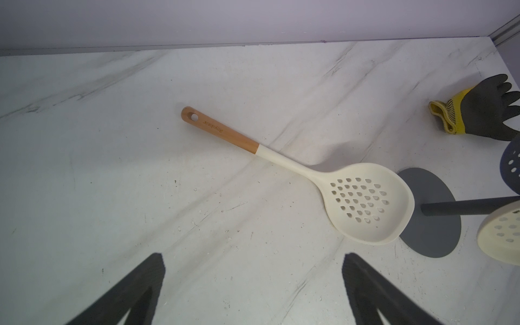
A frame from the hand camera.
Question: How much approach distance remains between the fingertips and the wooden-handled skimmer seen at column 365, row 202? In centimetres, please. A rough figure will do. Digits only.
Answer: 16

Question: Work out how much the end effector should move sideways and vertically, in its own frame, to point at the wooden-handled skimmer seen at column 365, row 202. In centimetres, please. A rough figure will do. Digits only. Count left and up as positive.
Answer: (-17, -9)

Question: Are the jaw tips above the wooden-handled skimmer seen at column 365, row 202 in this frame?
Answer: no

